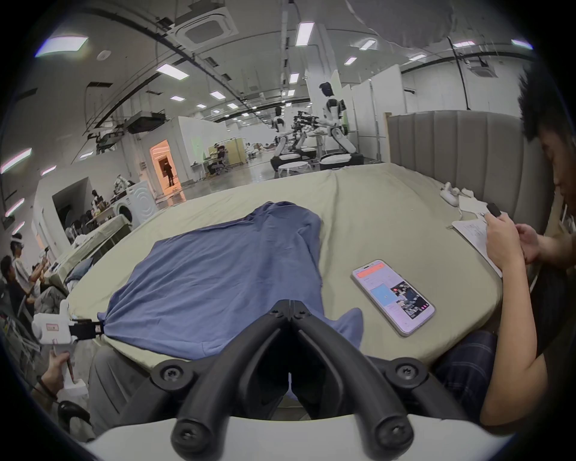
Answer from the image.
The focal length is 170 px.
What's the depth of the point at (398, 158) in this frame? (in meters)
0.917
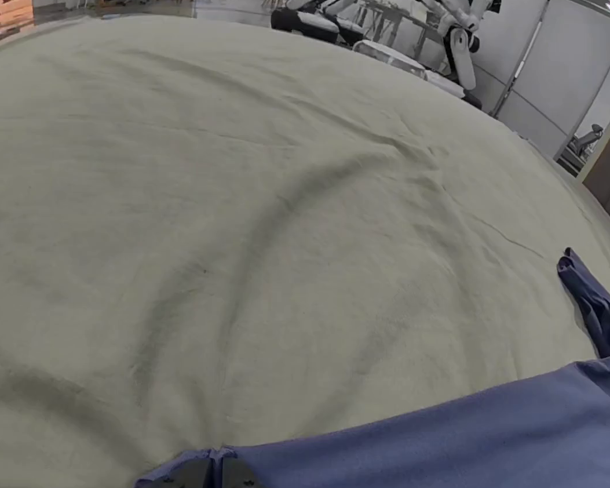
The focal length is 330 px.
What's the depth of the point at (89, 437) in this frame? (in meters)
0.074
